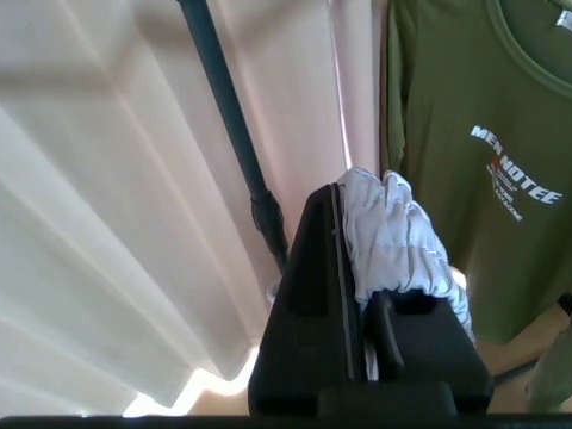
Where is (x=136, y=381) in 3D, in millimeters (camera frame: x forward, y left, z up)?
(1007, 378, -426)

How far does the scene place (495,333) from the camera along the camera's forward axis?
68.1 cm

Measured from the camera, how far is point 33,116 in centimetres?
47.1

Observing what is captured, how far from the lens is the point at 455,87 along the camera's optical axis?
48.2 centimetres

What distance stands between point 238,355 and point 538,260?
2.815 ft

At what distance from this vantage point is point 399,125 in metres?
0.62

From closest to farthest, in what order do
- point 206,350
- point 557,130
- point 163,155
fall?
1. point 557,130
2. point 163,155
3. point 206,350

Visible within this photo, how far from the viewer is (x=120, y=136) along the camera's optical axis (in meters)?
0.56

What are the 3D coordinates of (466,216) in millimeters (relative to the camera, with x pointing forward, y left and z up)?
(618, -300, -3)

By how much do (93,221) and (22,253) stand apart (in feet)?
0.44

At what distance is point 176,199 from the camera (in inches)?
27.38

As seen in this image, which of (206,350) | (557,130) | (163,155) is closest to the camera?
(557,130)

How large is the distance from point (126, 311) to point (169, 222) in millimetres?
278

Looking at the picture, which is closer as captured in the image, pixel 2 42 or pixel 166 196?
pixel 2 42

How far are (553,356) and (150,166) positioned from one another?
67.6cm

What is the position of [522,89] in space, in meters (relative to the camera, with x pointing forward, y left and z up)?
(0.397, -0.256, 0.135)

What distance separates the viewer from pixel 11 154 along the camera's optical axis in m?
0.51

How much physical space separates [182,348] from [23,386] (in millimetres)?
339

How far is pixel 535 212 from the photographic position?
0.46m

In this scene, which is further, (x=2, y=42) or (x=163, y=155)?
(x=163, y=155)

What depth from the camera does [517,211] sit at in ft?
1.57

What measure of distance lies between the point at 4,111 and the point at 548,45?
0.57 m

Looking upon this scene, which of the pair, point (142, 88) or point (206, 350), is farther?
point (206, 350)
